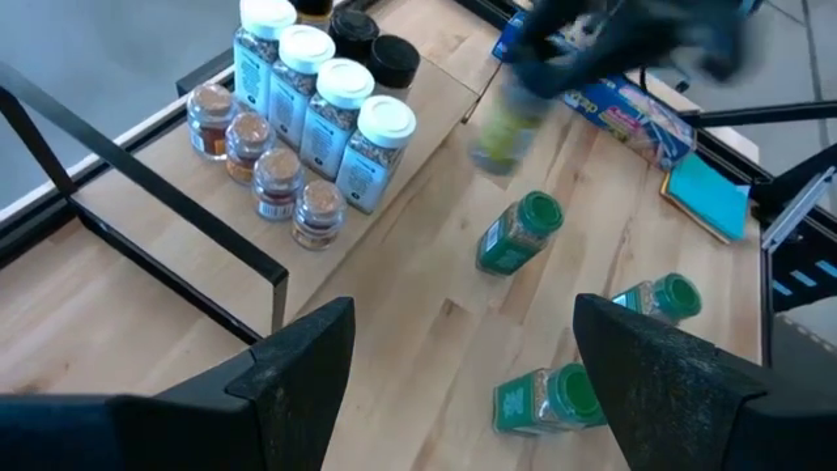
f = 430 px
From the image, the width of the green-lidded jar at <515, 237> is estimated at 2.1 inches.
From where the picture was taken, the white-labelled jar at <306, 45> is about 13.4 inches away.
